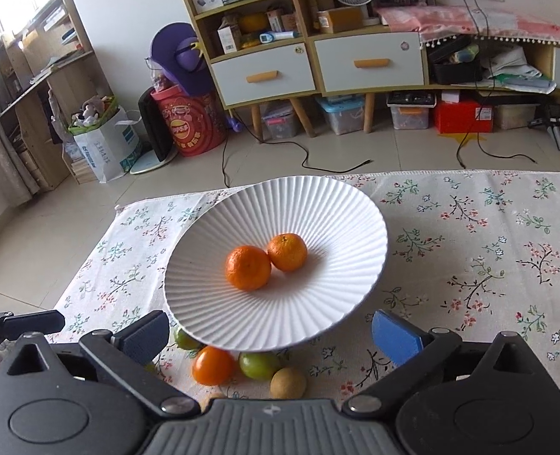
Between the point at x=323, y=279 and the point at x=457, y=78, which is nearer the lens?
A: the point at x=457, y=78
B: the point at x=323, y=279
B
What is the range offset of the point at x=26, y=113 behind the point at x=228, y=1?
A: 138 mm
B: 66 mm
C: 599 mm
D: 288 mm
C
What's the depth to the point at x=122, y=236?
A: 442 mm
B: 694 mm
A
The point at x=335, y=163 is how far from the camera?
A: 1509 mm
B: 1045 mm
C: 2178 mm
B
